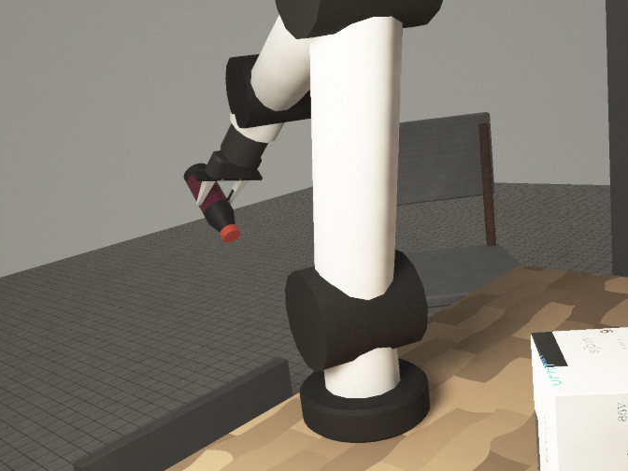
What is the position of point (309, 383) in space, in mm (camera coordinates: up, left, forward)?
(-156, 4, 732)

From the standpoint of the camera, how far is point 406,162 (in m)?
2.007

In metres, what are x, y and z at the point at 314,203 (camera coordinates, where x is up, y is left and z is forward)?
(0.030, -0.001, 0.646)

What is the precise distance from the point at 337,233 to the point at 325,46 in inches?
6.52

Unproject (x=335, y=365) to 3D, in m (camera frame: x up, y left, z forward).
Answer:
(-0.125, -0.020, 0.669)

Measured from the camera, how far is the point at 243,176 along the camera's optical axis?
3.642ft

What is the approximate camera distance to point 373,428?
0.662 m

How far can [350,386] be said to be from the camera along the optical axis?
685 millimetres

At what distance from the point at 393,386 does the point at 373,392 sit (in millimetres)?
25

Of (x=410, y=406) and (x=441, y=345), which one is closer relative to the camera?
(x=410, y=406)

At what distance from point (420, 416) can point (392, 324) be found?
9.9 centimetres

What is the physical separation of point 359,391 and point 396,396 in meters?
0.037

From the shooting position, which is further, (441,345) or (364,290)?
(441,345)

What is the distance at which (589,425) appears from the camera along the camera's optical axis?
0.303m

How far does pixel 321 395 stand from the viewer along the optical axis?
70.1 centimetres

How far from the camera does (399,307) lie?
26.27 inches

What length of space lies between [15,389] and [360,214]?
240.3 cm

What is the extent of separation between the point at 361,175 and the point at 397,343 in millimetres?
186

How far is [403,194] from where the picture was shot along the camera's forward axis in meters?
2.029

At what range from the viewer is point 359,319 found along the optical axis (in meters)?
0.651
